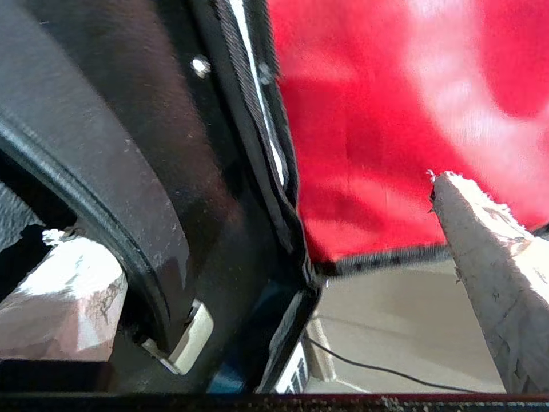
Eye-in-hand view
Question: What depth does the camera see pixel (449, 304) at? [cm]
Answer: roughly 37.3 centimetres

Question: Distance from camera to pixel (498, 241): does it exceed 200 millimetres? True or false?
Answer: false

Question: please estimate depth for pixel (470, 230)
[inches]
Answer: roughly 3.7 inches

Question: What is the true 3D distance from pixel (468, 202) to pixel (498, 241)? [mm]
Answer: roughly 16 millimetres

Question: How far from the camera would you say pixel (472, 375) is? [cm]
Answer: roughly 44.9 centimetres

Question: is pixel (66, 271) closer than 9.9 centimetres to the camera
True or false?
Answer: true

